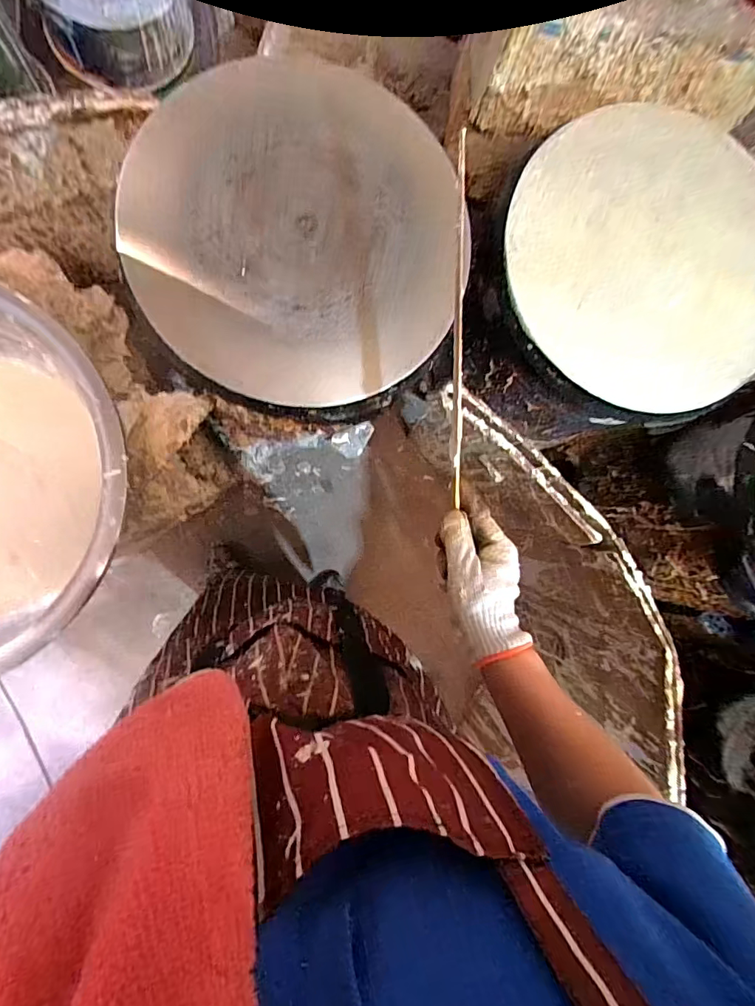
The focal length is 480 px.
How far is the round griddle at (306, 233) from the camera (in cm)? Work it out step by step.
Edge pixels: (292, 57), (292, 410)
Actual size ≈ 38.8 cm
Size in the image = 410 - 57 = 353 px
Depth = focal length * actual size / size in the image = 480 * 38.8 / 353 = 52.8 cm
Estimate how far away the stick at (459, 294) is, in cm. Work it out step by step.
Edge pixels: (462, 128), (455, 510)
Actual size ≈ 33.7 cm
Size in the image = sqrt((462 - 455)^2 + (510 - 128)^2) = 382 px
Depth = focal length * actual size / size in the image = 480 * 33.7 / 382 = 42.3 cm
